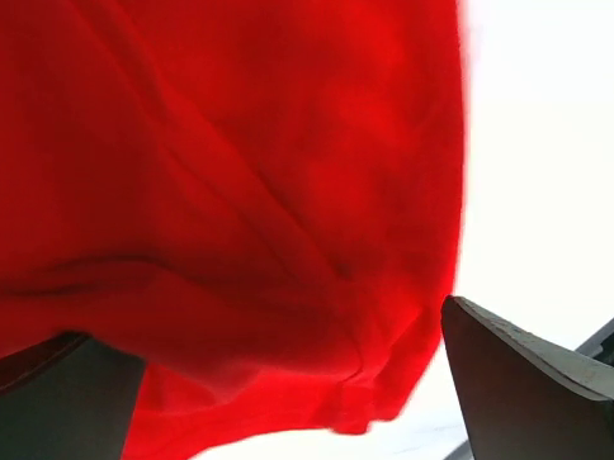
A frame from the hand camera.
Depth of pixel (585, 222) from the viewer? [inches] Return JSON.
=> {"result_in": 6.8}
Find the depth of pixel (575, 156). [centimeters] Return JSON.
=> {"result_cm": 14.2}
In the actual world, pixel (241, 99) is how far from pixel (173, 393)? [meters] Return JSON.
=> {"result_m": 0.108}
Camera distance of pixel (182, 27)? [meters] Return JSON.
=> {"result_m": 0.095}
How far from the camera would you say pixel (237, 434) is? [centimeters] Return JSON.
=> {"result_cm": 20.8}
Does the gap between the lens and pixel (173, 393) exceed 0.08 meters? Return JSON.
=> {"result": true}
